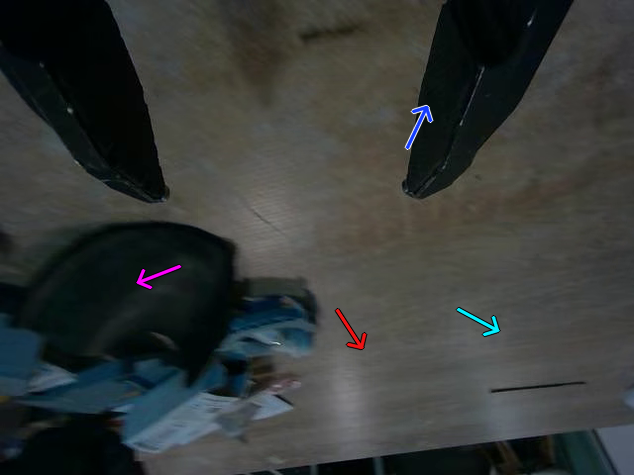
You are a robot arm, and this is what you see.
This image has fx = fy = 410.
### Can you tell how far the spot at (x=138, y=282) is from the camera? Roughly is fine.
~21 cm

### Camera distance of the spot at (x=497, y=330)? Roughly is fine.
~28 cm

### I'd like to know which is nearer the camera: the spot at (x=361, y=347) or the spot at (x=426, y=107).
The spot at (x=426, y=107)

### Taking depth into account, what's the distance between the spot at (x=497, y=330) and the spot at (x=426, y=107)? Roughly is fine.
~24 cm

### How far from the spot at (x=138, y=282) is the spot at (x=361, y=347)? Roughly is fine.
~16 cm

